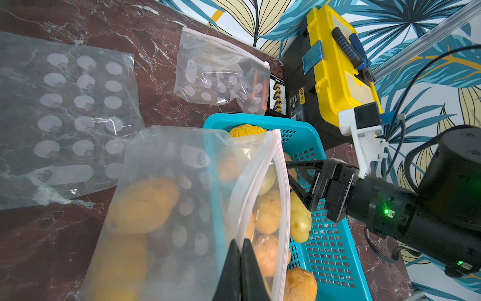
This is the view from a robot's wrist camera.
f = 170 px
If the bag located at x=219, y=73 is the reference, is the potato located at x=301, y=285 closer to the camera or farther away? Answer: closer
Picture the camera frozen in place: which way must the basket located at x=326, y=255 move to reach the horizontal centre of the image? Answer: left
To bring the potato to the bag located at x=219, y=73, should the robot move it toward the left or the right side of the image? Answer: left
Judging by the image, which way, down or up, should the bag located at x=219, y=73 go to reach the basket located at x=326, y=255? Answer: down
Suppose the fingers open to 41 cm. Is the bag located at x=219, y=73 narrow enough to slip between them? Return a boolean. Answer: True
For moving the bag located at x=219, y=73 to the potato, state the direction in the image: up or down. Answer: down
